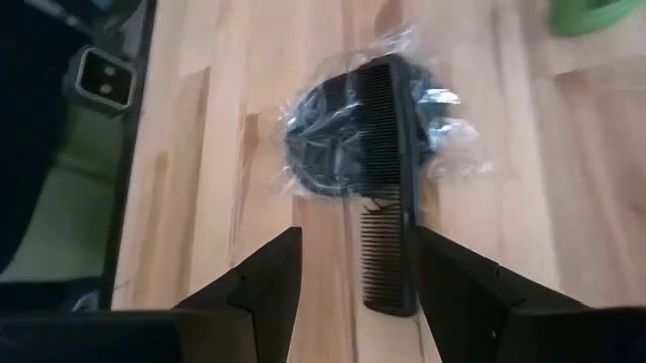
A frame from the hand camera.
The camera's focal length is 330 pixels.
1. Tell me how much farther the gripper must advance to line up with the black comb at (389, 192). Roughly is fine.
53 mm
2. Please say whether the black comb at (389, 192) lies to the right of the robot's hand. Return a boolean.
True
